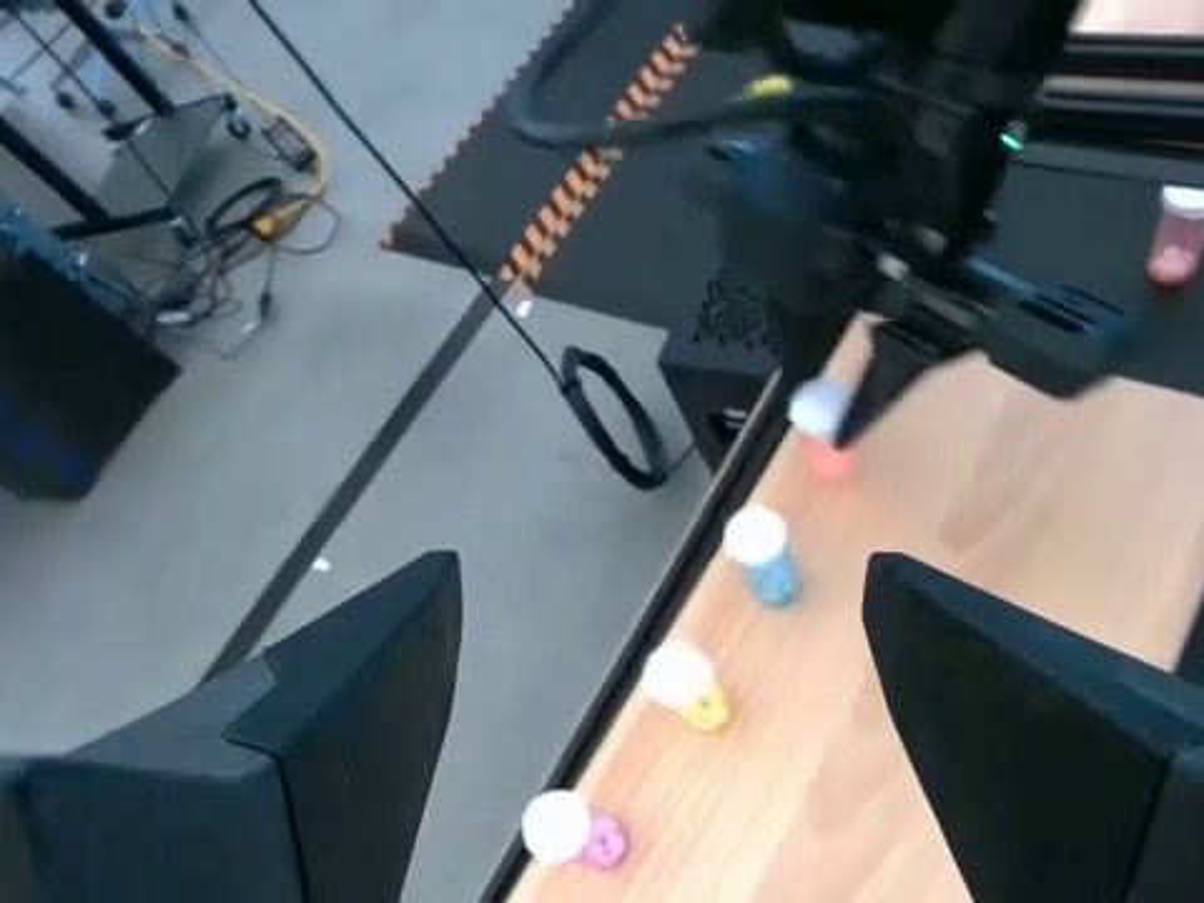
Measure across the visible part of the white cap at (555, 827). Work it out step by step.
True span ≈ 2.7 cm
Endpoints: (522, 827), (590, 827)
Apparent span = 590 − 522 = 68 px
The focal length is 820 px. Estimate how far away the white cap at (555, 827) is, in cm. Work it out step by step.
Distance from the camera = focal length × true span / apparent span = 820 × 2.7 / 68 = 32.6 cm
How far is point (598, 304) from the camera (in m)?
1.815
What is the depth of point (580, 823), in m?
0.320
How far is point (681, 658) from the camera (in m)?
0.337
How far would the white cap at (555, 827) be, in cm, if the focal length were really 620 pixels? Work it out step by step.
Distance from the camera = focal length × true span / apparent span = 620 × 2.7 / 68 = 24.6 cm
